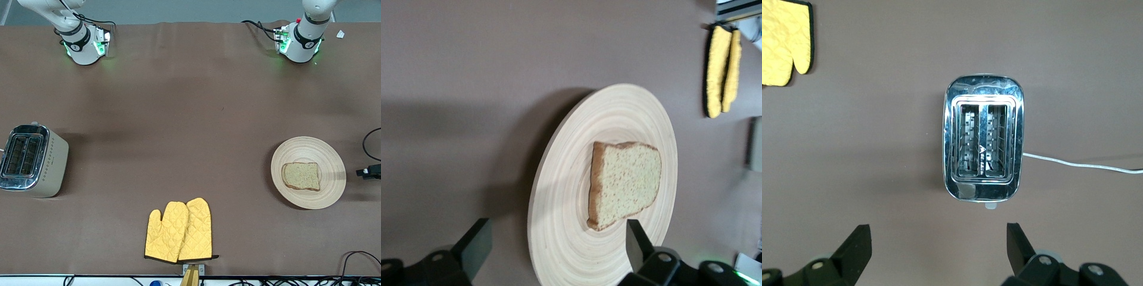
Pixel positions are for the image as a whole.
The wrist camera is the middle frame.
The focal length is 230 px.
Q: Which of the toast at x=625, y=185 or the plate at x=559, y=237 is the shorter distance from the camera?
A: the plate
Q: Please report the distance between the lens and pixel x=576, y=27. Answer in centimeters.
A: 28.3 centimeters
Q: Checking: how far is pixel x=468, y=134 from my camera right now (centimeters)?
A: 20.9 centimeters
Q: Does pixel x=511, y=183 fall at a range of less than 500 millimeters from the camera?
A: yes
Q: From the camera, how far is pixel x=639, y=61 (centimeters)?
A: 38.5 centimeters
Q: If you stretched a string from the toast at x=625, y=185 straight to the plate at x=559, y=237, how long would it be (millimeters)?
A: 122 millimeters
